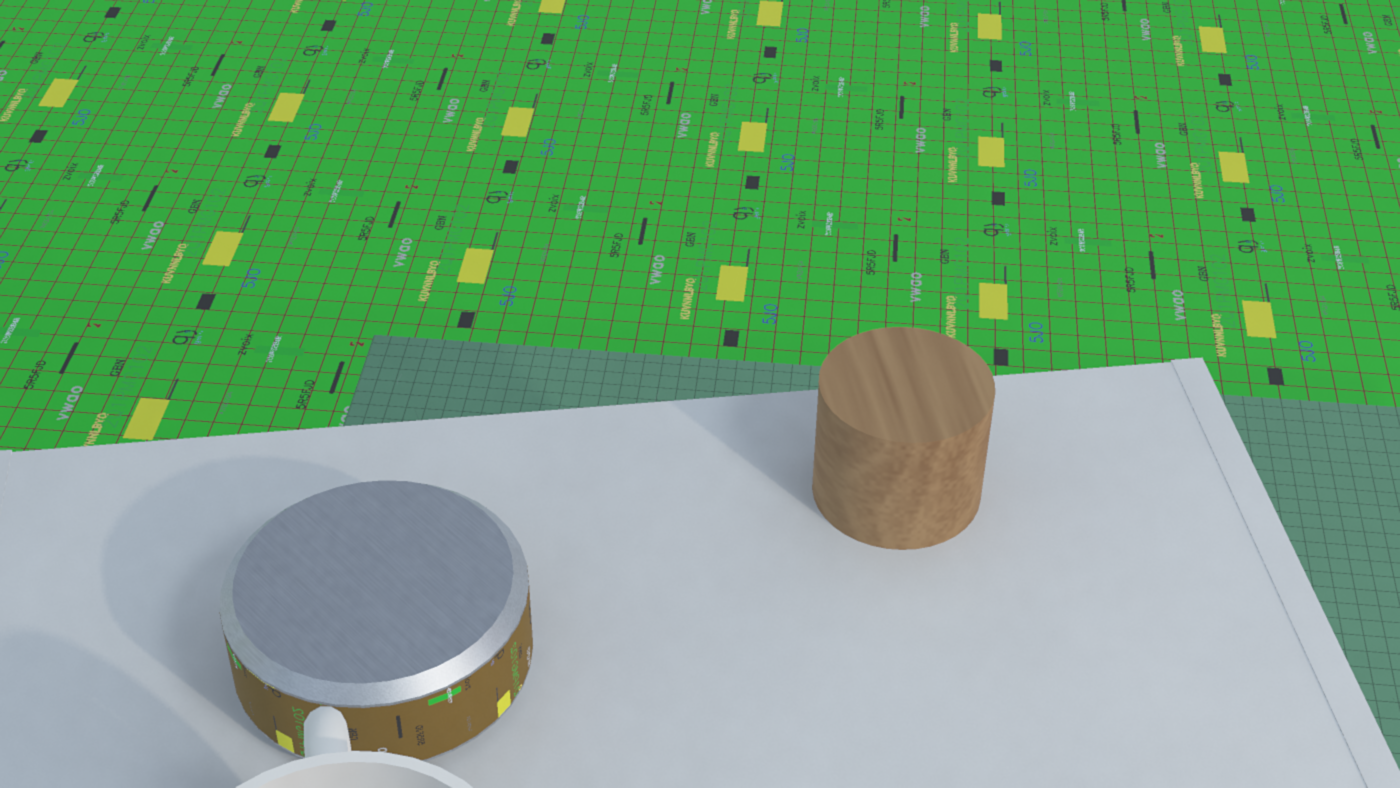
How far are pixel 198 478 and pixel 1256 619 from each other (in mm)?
327

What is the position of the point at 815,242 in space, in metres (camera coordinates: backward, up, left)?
(-2.330, 0.171, -0.131)

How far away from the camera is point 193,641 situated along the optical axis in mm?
596

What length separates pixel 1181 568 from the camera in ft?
2.04

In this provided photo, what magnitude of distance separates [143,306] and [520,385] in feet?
3.73

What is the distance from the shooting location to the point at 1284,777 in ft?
1.85

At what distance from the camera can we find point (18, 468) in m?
0.65

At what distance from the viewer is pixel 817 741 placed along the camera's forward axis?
0.57 m

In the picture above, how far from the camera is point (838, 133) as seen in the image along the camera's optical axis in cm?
249.4

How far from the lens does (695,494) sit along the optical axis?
25.36 inches

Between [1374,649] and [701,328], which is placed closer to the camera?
[1374,649]

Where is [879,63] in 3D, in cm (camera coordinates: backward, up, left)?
(-261.2, 41.9, -22.8)

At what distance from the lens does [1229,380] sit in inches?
84.91

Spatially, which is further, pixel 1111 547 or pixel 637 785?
pixel 1111 547

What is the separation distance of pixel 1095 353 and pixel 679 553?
1.62 m

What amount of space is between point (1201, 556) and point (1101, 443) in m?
0.06

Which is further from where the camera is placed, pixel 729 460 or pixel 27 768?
pixel 729 460

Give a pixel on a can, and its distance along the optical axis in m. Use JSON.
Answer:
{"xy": [380, 618], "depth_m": 0.557}
